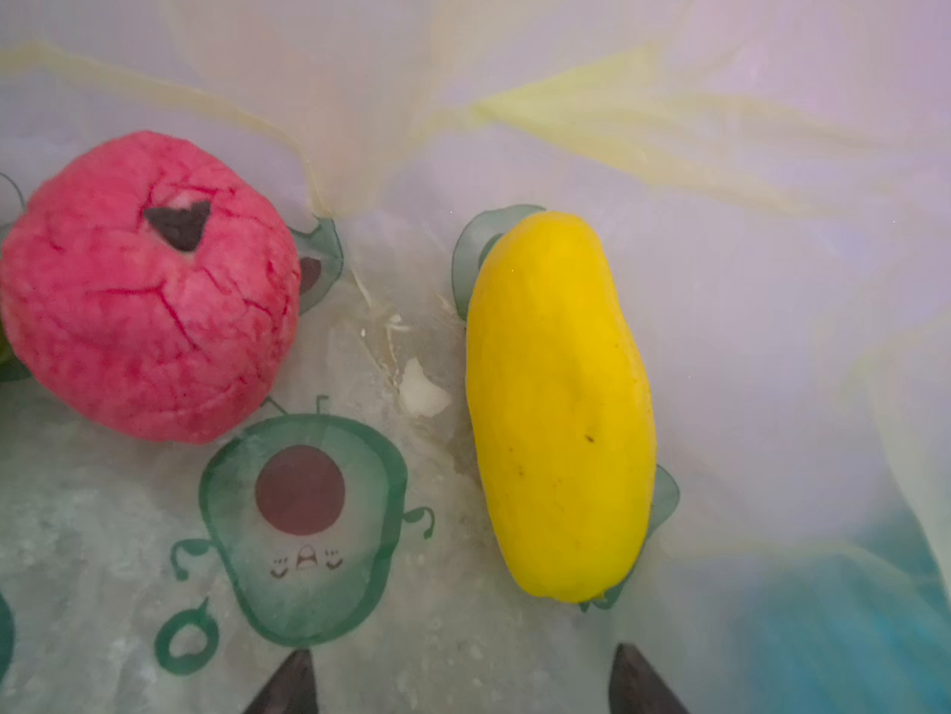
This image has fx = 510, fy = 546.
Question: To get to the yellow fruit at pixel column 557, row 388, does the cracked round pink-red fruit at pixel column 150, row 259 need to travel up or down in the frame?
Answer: down

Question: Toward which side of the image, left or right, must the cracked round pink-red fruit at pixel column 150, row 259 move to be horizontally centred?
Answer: right

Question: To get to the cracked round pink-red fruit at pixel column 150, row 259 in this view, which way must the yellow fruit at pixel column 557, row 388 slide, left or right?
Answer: left

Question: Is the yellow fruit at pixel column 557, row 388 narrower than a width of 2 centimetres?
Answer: no

